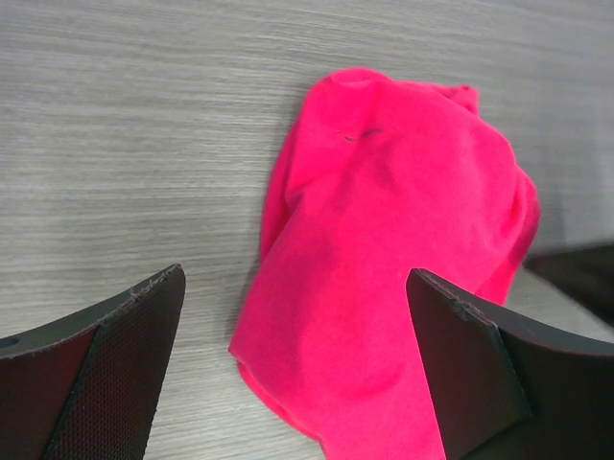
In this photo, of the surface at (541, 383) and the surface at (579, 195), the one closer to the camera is the surface at (541, 383).
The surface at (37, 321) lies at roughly 21.3 centimetres from the camera.
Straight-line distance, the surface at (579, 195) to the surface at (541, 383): 34.5 centimetres.
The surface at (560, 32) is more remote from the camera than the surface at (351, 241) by 14.2 centimetres.
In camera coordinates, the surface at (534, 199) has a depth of 26.4 centimetres.
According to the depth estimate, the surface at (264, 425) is 24.1 centimetres from the camera.
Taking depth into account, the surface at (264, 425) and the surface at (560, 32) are 43.3 centimetres apart.
